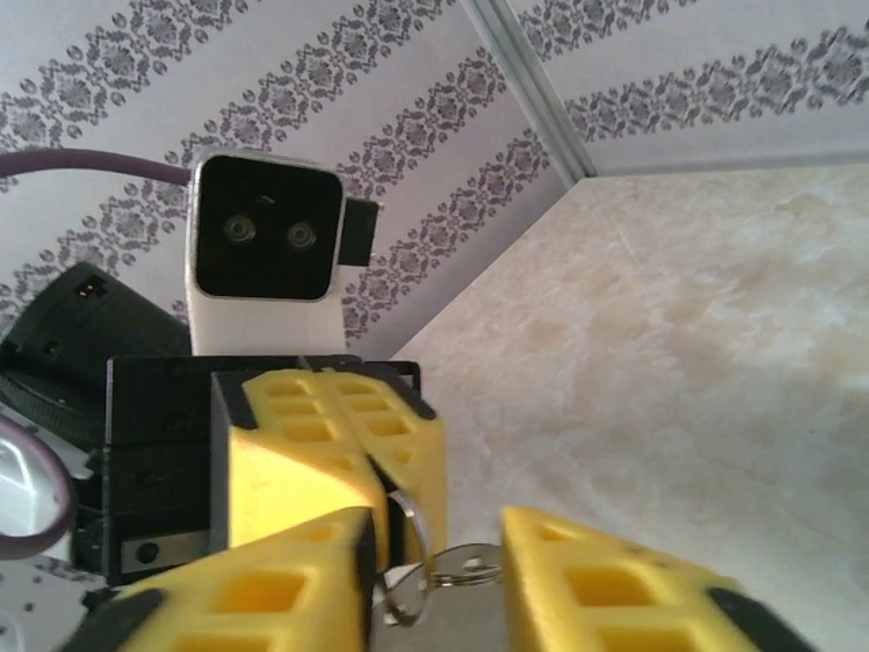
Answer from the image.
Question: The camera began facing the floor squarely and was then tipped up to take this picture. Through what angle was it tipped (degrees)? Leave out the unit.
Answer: 65

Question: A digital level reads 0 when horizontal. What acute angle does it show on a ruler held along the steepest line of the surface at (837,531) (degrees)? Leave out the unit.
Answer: 0

